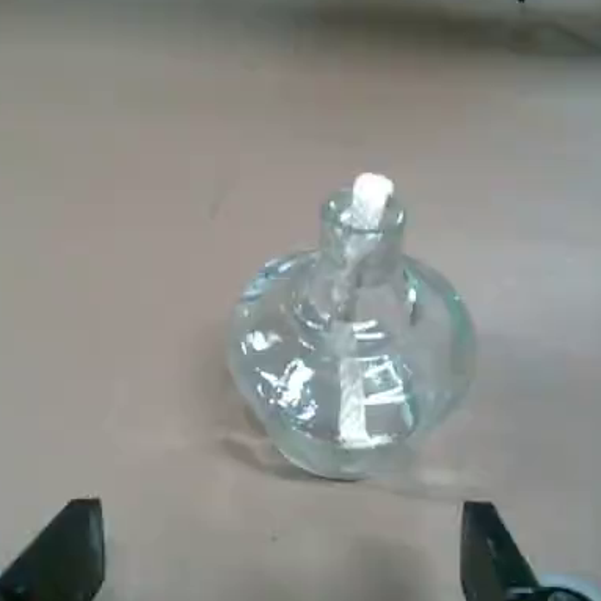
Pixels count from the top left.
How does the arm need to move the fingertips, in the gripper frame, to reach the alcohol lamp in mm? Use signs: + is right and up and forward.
[19, 35, 35]
